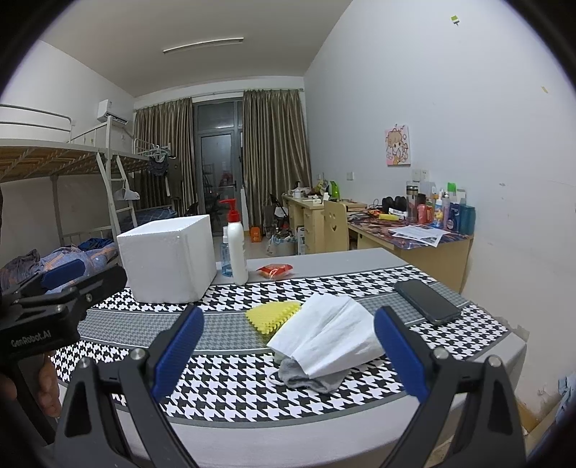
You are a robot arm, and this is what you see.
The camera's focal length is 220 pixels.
### How much distance lies between the white face mask seen at <328, 335> and the yellow sponge cloth seen at <274, 315>, point to point?
(A) 9 centimeters
(B) 3 centimeters
(C) 5 centimeters
(A)

### Please estimate how far the grey cloth seen at <313, 376> lies from the dark phone seen at <427, 301>.
(A) 28 centimeters
(B) 9 centimeters
(C) 16 centimeters
(D) 5 centimeters
(A)

### Give me the direct distance from the white foam box seen at <167, 259> to pixel <181, 185>.
(A) 194 centimeters
(B) 373 centimeters
(B)

### Need depth of the dark phone seen at <427, 301> from the camera.
(A) 36 centimeters
(B) 26 centimeters
(C) 18 centimeters
(D) 13 centimeters
(A)

### Is the grey cloth seen at <313, 376> in front of the yellow sponge cloth seen at <274, 315>, as seen from the camera?
(A) No
(B) Yes
(B)

### What's the camera depth reading for the white foam box seen at <167, 259>?
(A) 9 centimeters
(B) 19 centimeters
(C) 39 centimeters
(C)

